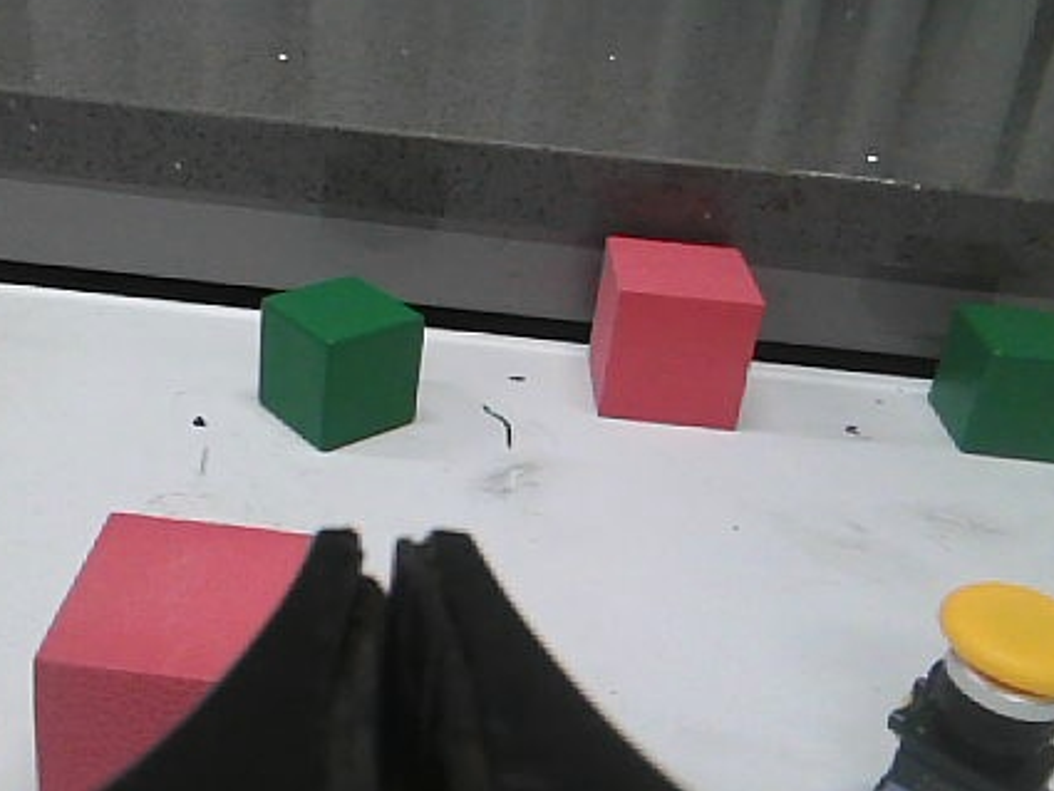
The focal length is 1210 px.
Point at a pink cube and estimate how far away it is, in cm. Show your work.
Pixel: (678, 321)
Edge pixels: (665, 423), (688, 243)
Apparent size = √((688 - 665)² + (423 - 243)²) = 181 px
True size ≈ 8.1 cm
Distance = focal length · true size / apparent size = 1210 · 8.1 / 181 = 54.1 cm
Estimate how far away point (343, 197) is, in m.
0.563
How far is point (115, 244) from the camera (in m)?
0.586
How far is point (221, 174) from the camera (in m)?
0.563
